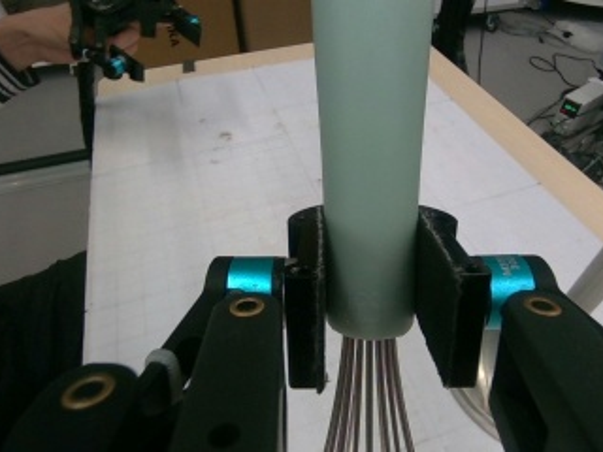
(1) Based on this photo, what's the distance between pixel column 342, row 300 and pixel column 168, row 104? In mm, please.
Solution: 592 millimeters.
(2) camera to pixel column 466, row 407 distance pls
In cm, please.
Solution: 30.0 centimeters.
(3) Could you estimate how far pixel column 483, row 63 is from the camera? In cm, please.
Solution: 198.8 centimeters.
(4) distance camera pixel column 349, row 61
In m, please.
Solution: 0.078 meters.
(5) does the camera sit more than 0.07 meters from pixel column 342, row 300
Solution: Yes.
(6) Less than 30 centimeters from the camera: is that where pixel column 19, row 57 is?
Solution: No.
